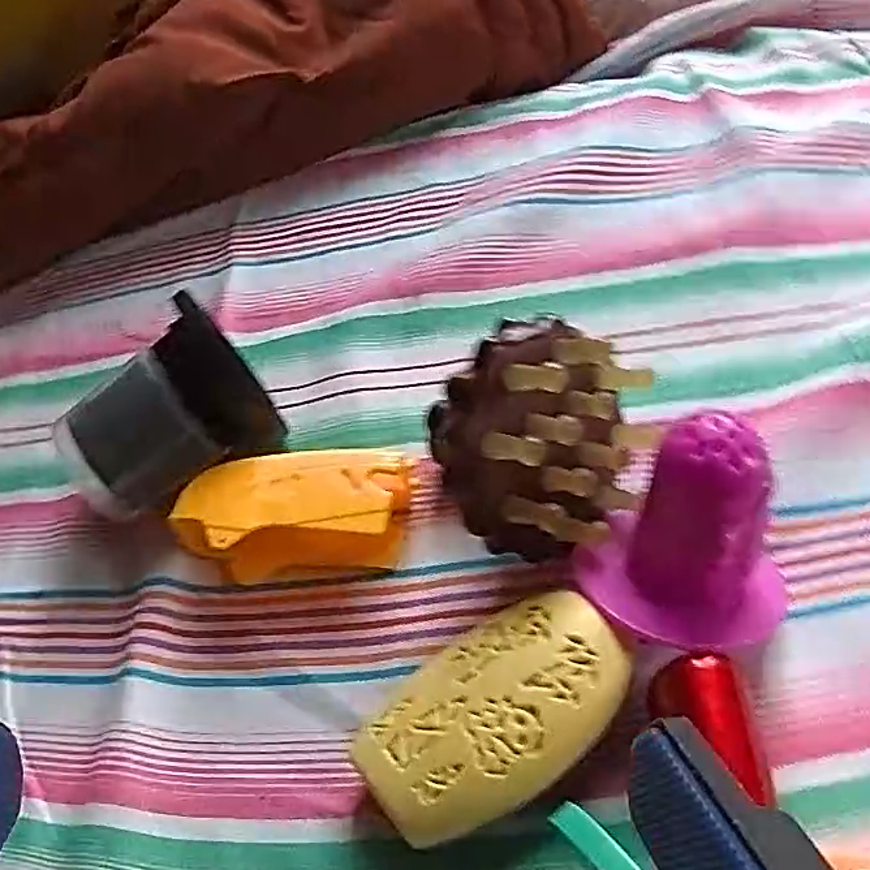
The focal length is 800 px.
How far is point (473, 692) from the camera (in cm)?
16.7
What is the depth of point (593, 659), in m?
0.165
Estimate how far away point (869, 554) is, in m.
0.175
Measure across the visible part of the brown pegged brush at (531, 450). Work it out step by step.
True size: about 5.7 cm
Edge pixels: (467, 531), (612, 350)
Size in pixels = sqrt((612 - 467)^2 + (531 - 350)^2) = 232 px
